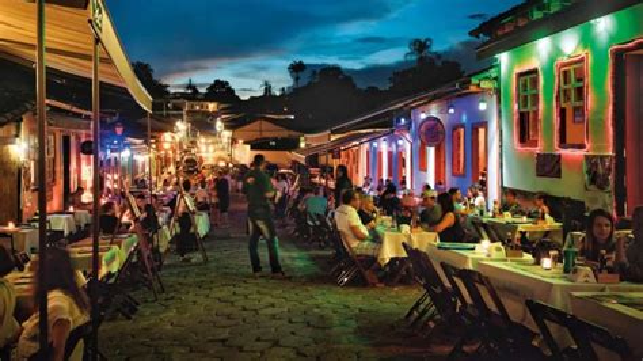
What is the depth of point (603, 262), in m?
7.184
